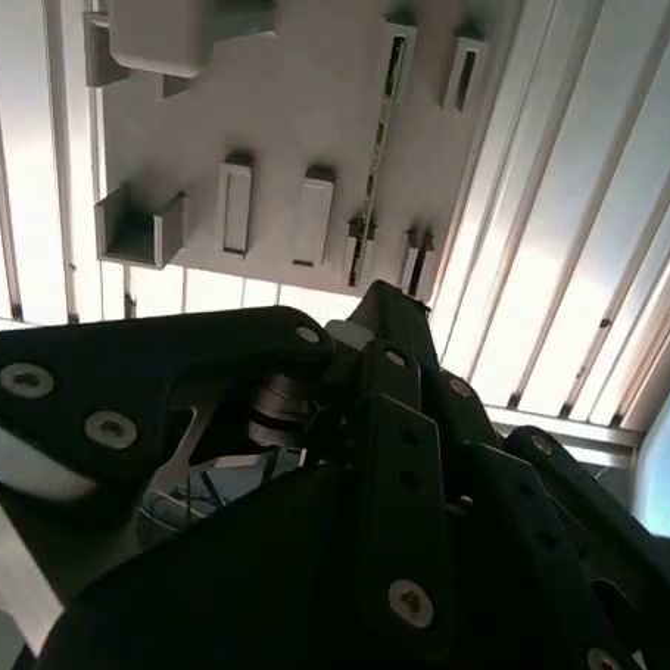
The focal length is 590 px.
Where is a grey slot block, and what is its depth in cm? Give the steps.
Position in the image: (134, 236)
Endpoints: (96, 220), (184, 231)
Size in pixels = sqrt((184 - 96)^2 + (231 - 220)^2) = 89 px
Physical size: about 4.9 cm
Depth = focal length * physical size / size in pixels = 590 * 4.9 / 89 = 32.5 cm
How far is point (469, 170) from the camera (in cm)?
34.1
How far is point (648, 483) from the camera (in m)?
0.410
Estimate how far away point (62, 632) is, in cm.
5.5
